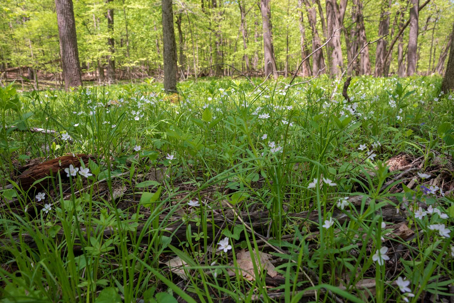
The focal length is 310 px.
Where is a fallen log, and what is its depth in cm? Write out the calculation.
Location: (217, 223)
Endpoints: (4, 242), (405, 212)
Apparent span = sqrt((405 - 4)**2 + (242 - 212)**2) = 402 px
Real span ~ 67.0 cm
Distance = focal length * real span / apparent span = 310 * 67.0 / 402 = 51.7 cm
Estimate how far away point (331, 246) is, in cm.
42.8
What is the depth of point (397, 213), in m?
0.535
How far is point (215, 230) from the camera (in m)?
0.519
